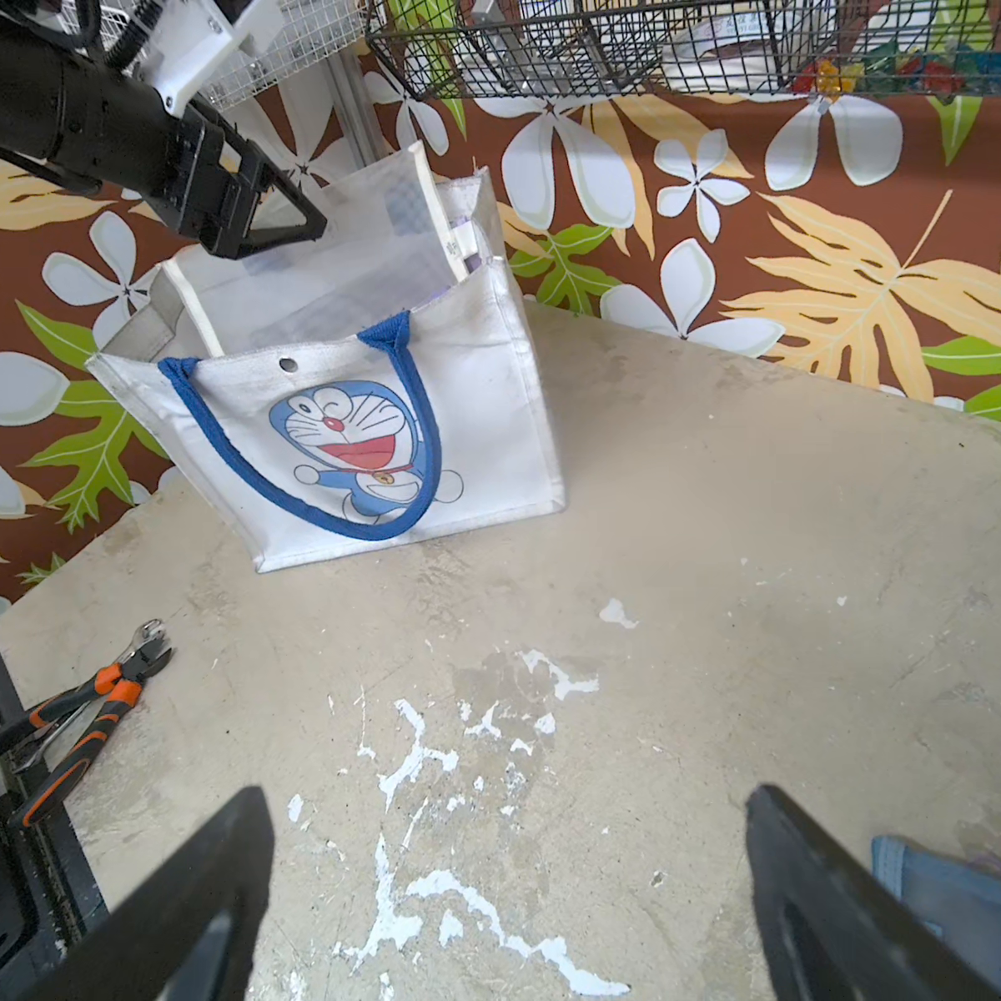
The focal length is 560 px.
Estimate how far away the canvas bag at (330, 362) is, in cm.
42.0
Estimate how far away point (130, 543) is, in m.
0.645
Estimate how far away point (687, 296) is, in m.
0.631
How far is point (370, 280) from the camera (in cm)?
53.4
